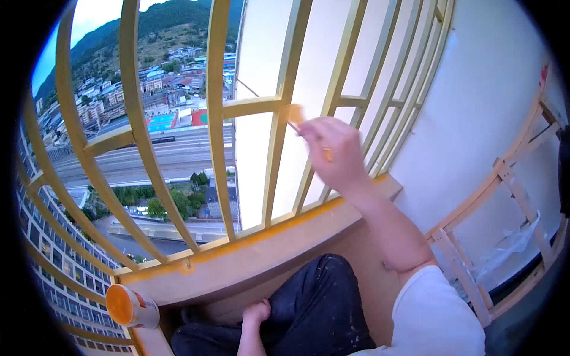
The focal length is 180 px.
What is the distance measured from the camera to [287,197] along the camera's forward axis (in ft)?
3.169

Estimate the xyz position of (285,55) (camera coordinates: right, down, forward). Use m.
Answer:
(-0.015, -0.183, 0.247)

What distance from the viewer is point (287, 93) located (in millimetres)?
287

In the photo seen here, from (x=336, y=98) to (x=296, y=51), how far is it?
0.485 feet

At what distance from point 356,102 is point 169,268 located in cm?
71.7

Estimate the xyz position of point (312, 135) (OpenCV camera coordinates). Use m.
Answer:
(0.023, -0.048, 0.242)

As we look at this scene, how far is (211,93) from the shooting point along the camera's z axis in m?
0.218

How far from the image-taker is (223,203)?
38.4 cm

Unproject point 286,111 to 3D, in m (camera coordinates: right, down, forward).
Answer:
(-0.016, -0.107, 0.312)

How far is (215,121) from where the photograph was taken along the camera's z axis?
25.0 centimetres

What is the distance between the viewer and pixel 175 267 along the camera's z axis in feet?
1.352

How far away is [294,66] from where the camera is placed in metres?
0.259

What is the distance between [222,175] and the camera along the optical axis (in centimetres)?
32.6

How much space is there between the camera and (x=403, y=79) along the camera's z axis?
0.481 meters
